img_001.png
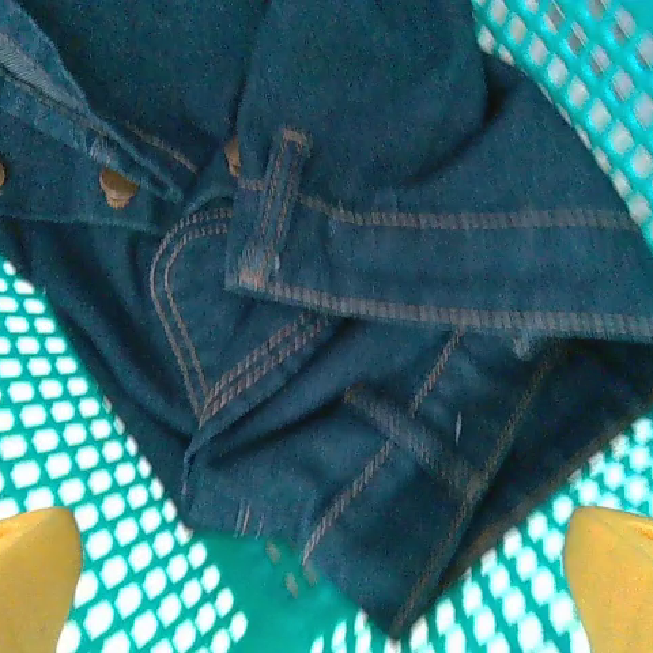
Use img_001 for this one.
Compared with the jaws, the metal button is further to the left in the image.
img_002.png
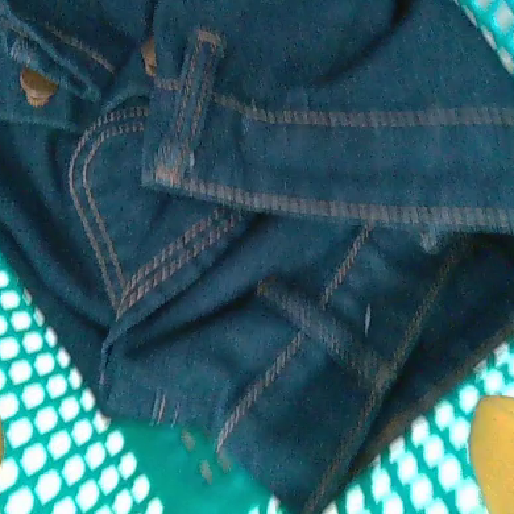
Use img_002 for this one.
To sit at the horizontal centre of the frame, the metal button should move right.
